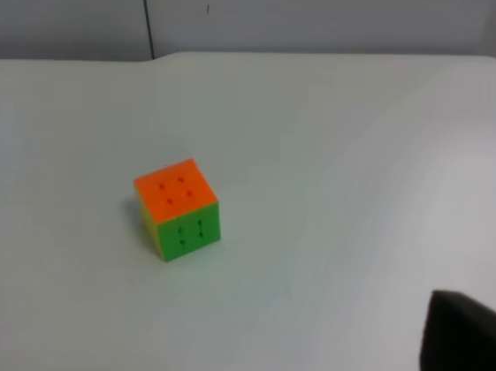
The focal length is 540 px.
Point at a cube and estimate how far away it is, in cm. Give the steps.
Pixel: (179, 208)
Edge pixels: (163, 169), (196, 248)
Size in the image = sqrt((196 - 163)^2 + (248 - 169)^2) = 86 px
Real size: about 7.3 cm
Depth = focal length * real size / size in the image = 540 * 7.3 / 86 = 45.8 cm
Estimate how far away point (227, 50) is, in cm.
68.5
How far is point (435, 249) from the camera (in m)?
0.460
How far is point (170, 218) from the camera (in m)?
0.423
